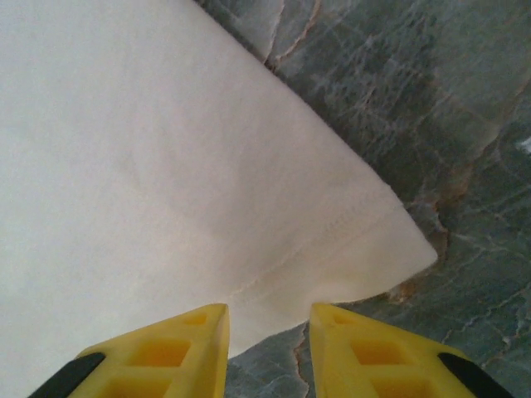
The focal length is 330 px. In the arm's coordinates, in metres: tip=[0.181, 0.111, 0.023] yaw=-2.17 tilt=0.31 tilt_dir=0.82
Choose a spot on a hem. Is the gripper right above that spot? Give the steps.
Hem: pixel (323, 269)
Where the gripper would land: (280, 292)
Error right in the image ≈ 0.013 m
Error up in the image ≈ 0.011 m
Image right, in the arm's axes = (cos(yaw), sin(yaw)) = (cos(-2.17), sin(-2.17)) = (-0.564, -0.826)
Image up, in the arm's axes = (-sin(yaw), cos(yaw)) = (0.826, -0.564)
Move = error right × image right + error up × image up = 0.013 × (-0.564, -0.826) + 0.011 × (0.826, -0.564) = (0.002, -0.017) m
New position = tip + move = (0.181, 0.111) + (0.002, -0.017) = (0.183, 0.094) m
Distance to move = √(0.002² + (-0.017)²) = 0.017 m
Lined up (within 0.02 m)? 0.017 < 0.02, so yes
